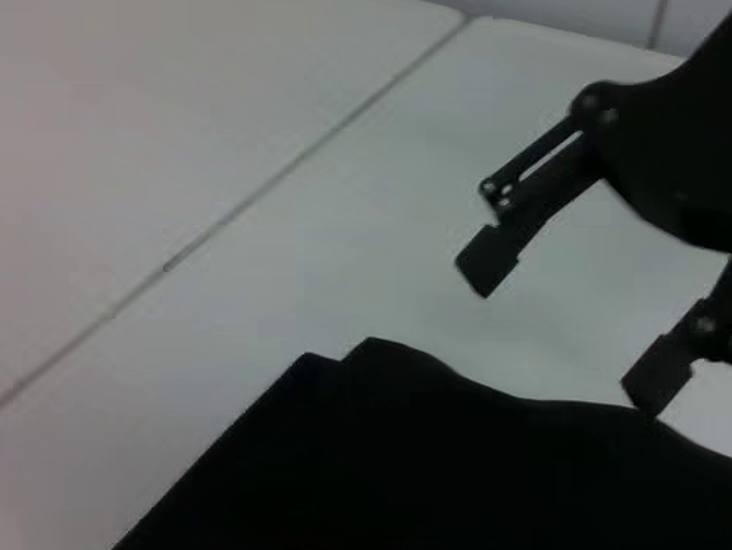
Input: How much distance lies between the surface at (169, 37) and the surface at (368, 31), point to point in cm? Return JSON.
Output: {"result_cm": 16.3}
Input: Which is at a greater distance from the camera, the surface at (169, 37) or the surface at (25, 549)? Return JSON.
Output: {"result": "surface at (169, 37)"}
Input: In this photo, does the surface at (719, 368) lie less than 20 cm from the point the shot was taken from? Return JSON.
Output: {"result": false}
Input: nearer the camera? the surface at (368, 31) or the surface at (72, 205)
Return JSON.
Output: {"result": "surface at (72, 205)"}
